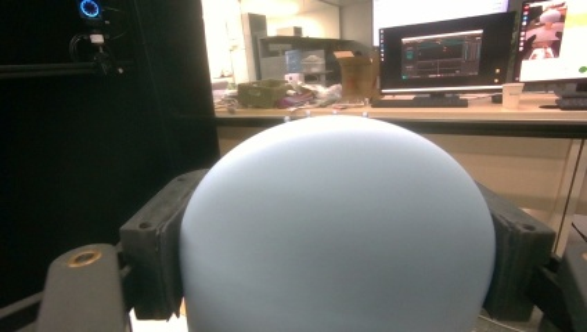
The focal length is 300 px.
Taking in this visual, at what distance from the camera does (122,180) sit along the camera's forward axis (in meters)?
1.250

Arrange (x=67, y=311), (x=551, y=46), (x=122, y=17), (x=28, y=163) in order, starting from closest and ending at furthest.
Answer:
(x=67, y=311)
(x=28, y=163)
(x=122, y=17)
(x=551, y=46)

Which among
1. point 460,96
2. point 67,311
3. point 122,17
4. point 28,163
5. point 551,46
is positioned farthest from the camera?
point 460,96

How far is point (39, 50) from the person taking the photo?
101.0 centimetres

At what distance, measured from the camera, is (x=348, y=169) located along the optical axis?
67 millimetres

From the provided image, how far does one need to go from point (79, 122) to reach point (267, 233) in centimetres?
131.8

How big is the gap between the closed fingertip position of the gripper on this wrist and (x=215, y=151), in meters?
1.284

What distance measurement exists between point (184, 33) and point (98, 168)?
0.634m

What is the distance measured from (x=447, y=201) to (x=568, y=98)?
171.3cm

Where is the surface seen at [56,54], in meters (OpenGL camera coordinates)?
(-0.830, 0.391, -1.047)

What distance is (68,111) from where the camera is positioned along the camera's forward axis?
1.079m

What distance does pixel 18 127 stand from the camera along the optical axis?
0.974m

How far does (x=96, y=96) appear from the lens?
44.74 inches

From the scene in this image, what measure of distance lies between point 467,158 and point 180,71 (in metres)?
1.309

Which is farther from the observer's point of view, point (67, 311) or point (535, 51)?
point (535, 51)

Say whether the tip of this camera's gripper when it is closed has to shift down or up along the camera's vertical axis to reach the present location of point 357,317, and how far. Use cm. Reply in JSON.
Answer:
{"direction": "down", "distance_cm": 2.6}

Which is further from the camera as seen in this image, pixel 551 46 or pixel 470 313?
pixel 551 46

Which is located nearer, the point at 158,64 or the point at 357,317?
the point at 357,317

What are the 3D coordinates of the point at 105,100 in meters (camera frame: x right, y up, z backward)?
(-0.728, 0.256, -1.165)

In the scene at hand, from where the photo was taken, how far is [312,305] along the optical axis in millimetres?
65

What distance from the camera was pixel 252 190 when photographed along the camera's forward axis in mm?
68

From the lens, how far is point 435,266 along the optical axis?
0.066 metres

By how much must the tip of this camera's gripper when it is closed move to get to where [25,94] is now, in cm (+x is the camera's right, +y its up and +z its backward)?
(-88.4, 24.0, -86.6)

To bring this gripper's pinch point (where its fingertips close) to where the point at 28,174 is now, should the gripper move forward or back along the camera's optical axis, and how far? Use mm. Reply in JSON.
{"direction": "forward", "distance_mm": 894}

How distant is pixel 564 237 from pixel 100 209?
194.1 centimetres

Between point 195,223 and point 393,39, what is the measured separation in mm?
1784

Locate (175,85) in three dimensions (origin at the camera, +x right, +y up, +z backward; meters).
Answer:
(-0.498, 0.342, -1.268)
